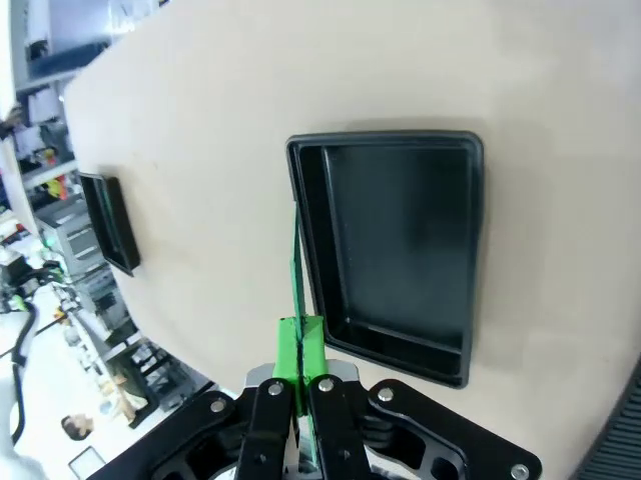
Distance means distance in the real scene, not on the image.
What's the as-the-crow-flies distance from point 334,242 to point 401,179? About 3.3in.
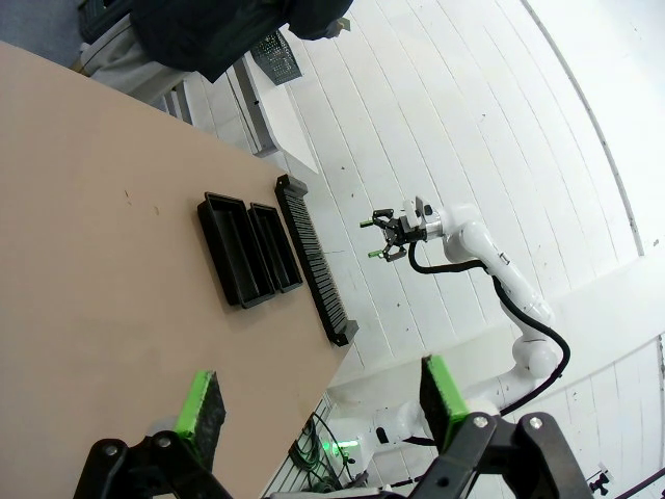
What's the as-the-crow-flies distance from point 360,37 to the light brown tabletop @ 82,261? About 92.2in.
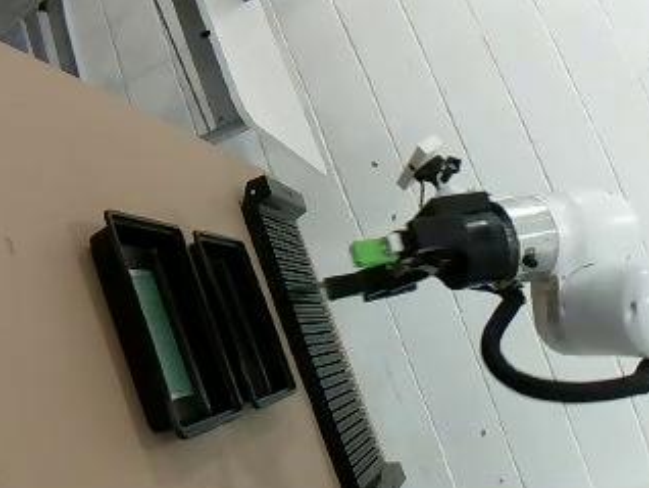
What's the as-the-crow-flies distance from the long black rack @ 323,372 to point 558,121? About 55.9in.
